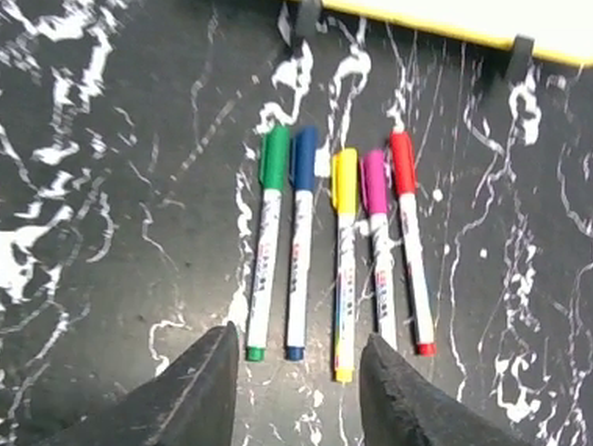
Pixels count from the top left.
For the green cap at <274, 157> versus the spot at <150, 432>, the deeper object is the green cap at <274, 157>.
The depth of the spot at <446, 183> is 16.0 inches.
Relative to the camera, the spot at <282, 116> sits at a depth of 15.3 inches.
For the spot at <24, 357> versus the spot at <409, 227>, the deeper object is the spot at <409, 227>.
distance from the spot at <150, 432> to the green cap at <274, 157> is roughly 11.6 inches
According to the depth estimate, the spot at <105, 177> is 13.9 inches from the camera.
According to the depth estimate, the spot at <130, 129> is 14.3 inches from the camera.
